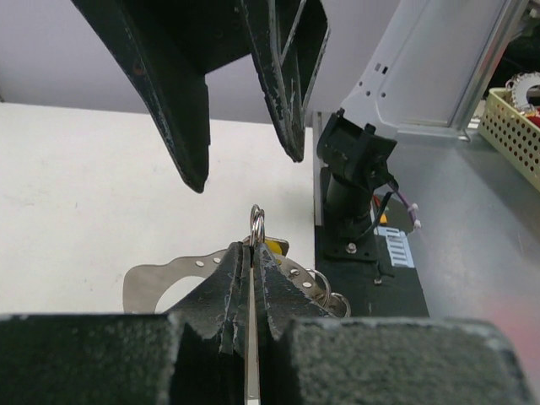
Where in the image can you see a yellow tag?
(275, 246)

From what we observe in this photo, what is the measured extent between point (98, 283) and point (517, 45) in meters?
2.47

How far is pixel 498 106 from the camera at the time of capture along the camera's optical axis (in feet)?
2.28

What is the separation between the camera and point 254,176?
23.52 inches

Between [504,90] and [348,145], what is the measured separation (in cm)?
46.8

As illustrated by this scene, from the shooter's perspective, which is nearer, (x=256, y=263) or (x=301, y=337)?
(x=301, y=337)

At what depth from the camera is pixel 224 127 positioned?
71.1 cm

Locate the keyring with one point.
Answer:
(147,283)

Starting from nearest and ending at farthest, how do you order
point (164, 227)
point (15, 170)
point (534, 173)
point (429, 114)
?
point (164, 227), point (15, 170), point (534, 173), point (429, 114)

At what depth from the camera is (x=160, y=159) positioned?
616 millimetres

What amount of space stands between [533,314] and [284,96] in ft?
1.50

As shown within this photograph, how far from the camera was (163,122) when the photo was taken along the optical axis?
0.15m

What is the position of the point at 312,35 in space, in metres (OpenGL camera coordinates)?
(0.019, 0.076, -0.168)

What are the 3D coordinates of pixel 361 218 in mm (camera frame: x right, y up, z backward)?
(128, -23, -518)

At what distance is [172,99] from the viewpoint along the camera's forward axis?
153 mm

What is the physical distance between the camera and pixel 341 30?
2.220 ft

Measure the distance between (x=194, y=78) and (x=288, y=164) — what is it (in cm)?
45.4

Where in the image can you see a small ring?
(256,224)

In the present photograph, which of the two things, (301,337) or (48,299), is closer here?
(301,337)

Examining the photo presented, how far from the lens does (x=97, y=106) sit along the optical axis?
812mm
